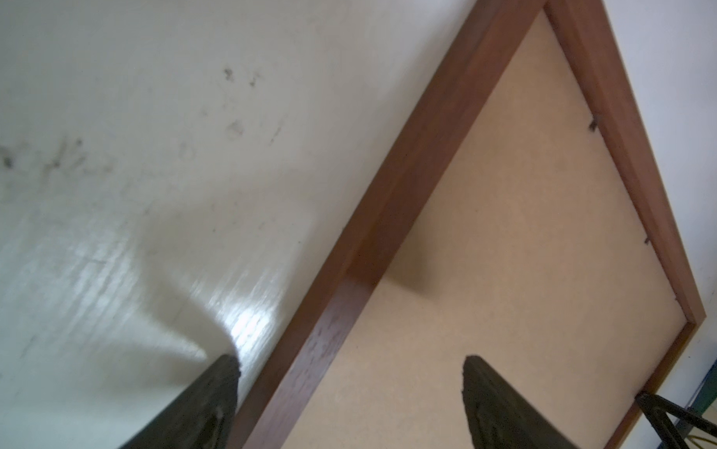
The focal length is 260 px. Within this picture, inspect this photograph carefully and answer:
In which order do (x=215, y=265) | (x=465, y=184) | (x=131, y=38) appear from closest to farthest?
(x=131, y=38) → (x=215, y=265) → (x=465, y=184)

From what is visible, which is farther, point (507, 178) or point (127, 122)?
point (507, 178)

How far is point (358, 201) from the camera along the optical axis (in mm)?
98

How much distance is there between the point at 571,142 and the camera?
0.136 meters

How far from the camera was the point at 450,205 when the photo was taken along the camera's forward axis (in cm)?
11.5

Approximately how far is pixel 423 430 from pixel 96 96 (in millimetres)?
196

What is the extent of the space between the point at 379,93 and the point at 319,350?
0.091 meters

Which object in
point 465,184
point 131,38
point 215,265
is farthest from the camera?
point 465,184

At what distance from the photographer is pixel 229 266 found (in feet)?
0.279

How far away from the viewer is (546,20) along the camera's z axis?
108 mm

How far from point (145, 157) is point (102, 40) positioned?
0.083ft

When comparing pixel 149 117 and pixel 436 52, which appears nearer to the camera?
pixel 149 117

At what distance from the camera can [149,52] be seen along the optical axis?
2.47 inches

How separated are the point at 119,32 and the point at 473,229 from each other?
0.136 m

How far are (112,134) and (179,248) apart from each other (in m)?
0.032

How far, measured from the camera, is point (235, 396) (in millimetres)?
93

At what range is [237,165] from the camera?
0.255 feet

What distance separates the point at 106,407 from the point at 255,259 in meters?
0.063

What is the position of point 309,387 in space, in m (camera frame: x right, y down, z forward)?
(-0.020, 0.061, 0.103)

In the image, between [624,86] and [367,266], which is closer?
[367,266]

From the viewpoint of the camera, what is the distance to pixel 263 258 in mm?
89

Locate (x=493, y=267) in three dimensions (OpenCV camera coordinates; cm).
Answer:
(7.0, 2.1, 13.8)

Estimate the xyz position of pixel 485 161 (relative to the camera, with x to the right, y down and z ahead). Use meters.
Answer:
(0.055, -0.026, 0.116)
